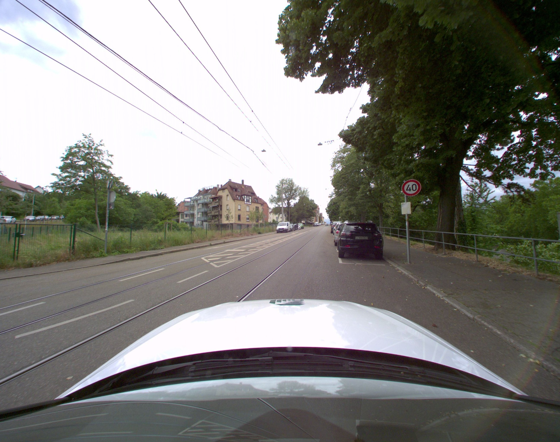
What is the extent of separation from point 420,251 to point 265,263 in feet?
24.0

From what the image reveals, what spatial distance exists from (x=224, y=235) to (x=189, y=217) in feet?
198

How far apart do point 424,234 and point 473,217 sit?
20.8 meters

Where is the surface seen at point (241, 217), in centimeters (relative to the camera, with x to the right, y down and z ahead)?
(-1317, -61, 6490)

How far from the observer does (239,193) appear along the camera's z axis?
65287mm

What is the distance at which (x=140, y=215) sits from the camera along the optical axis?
52238 millimetres

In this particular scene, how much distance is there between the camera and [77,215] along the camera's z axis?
42.2 metres

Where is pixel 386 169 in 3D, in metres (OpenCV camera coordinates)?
(5.68, -2.75, 11.58)

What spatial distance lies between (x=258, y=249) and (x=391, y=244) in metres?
8.30

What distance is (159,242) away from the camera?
13928mm

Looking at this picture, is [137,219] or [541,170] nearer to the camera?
[541,170]

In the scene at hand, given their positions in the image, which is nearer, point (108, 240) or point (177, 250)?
point (108, 240)

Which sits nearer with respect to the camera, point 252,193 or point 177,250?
point 177,250

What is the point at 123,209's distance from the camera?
50.0 meters

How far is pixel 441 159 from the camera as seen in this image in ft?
31.0

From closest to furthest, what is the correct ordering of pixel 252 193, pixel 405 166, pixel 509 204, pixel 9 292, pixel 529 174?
1. pixel 9 292
2. pixel 405 166
3. pixel 529 174
4. pixel 509 204
5. pixel 252 193

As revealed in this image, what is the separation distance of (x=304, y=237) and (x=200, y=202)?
59225mm

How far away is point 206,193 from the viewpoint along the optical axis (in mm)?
76673

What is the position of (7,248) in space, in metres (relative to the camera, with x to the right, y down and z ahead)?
(-10.53, 1.08, 7.99)

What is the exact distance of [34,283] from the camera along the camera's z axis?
230 inches

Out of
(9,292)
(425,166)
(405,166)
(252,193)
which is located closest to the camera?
(9,292)

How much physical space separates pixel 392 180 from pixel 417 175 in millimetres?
1600

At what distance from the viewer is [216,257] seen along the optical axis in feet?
31.9
